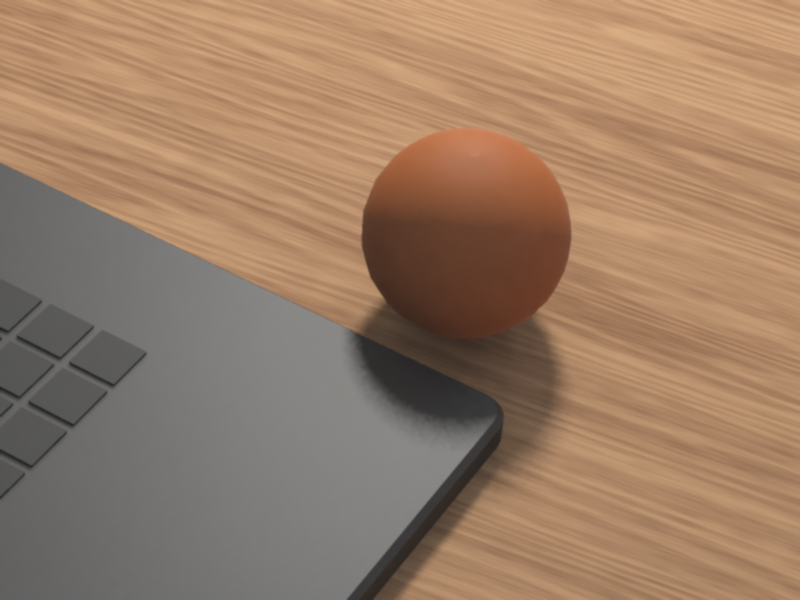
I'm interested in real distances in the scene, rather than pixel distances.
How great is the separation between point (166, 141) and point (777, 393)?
21.6 cm

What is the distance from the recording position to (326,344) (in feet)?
2.34

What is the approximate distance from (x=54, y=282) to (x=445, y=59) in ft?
0.58

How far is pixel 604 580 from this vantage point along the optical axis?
669 mm

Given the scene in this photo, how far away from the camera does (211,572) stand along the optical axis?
648mm

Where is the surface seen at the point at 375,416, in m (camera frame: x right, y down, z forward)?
(-0.007, 0.033, 0.692)

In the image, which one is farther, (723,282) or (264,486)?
(723,282)

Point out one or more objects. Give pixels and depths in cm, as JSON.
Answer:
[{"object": "ball", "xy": [466, 233], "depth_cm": 69.0}]

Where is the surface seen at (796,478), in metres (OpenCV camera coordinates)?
(0.115, 0.052, 0.701)

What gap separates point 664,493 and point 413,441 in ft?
0.24

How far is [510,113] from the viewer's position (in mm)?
813

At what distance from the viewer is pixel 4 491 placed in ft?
2.17

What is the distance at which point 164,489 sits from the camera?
2.191ft

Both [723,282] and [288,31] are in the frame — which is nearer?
[723,282]

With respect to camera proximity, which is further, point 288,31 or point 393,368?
point 288,31

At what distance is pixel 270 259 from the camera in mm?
754

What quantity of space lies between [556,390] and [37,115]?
7.99 inches

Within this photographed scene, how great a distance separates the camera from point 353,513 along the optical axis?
0.67m
